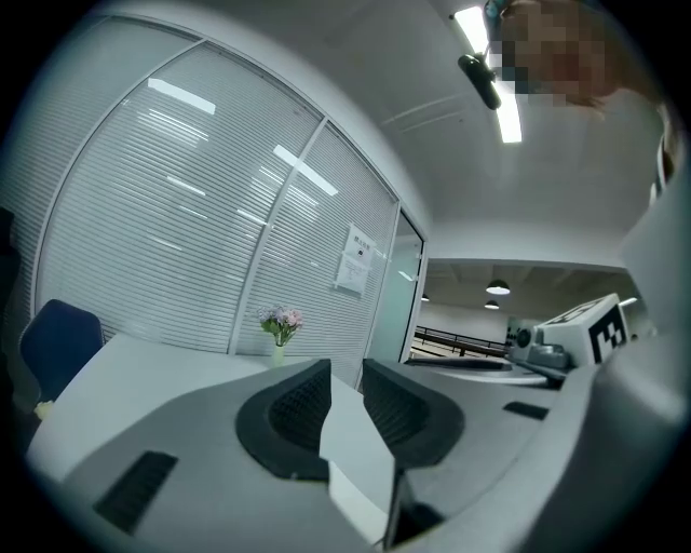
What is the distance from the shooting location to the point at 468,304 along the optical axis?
15.505 feet

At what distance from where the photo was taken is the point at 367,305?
1354mm

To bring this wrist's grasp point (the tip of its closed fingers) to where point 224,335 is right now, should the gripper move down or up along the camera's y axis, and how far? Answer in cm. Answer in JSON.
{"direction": "down", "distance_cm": 21.4}

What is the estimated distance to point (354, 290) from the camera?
48.05 inches

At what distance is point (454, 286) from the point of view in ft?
16.490

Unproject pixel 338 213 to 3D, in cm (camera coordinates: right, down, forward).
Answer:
(-6.2, -45.7, 107.5)

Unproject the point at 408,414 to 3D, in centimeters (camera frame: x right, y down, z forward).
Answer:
(3.0, 6.7, 6.4)

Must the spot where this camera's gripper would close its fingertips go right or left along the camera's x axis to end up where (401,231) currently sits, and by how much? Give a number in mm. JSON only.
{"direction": "right", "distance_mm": 617}

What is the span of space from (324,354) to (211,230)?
3.252ft

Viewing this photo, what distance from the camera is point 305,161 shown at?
2.804 feet

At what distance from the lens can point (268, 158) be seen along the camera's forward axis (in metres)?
0.700

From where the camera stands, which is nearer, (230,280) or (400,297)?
(230,280)

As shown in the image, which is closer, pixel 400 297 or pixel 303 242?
pixel 303 242

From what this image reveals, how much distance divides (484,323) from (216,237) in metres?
6.714

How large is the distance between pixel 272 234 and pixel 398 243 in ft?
4.595

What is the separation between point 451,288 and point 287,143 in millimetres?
5967

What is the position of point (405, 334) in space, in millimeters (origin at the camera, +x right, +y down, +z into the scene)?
(776, 740, 2040)

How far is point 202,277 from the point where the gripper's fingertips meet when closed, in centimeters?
78.4

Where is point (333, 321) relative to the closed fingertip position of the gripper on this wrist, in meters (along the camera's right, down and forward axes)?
(-0.108, 0.241, 0.993)

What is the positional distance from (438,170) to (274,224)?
2.733 m

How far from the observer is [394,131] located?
149.2 cm

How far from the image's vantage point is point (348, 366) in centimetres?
123.7

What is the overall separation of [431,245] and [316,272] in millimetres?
2041

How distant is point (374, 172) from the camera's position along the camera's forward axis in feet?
4.292

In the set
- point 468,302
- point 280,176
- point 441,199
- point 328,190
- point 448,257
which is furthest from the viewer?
point 468,302

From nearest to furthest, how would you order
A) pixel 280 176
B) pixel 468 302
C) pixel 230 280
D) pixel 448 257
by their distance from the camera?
pixel 230 280
pixel 280 176
pixel 448 257
pixel 468 302

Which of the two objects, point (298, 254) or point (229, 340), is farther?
point (298, 254)
